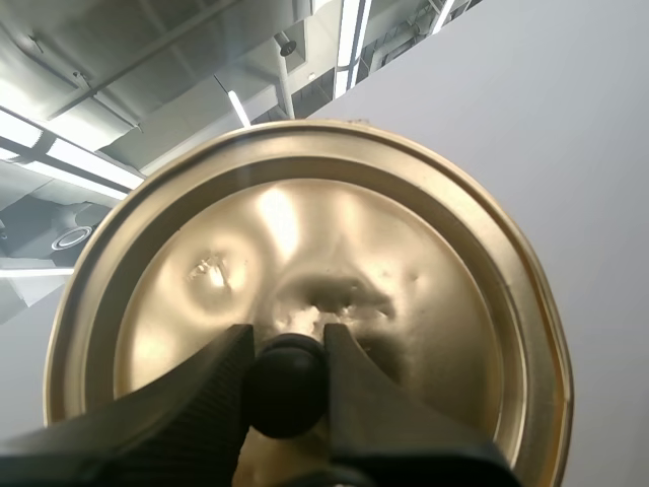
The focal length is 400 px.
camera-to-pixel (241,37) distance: 27.8 inches
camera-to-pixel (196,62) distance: 27.6 inches
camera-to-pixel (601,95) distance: 17.5 inches
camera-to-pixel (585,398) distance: 17.5 inches
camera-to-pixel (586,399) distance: 17.5 inches
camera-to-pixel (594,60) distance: 17.6 inches
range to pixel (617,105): 17.6 inches
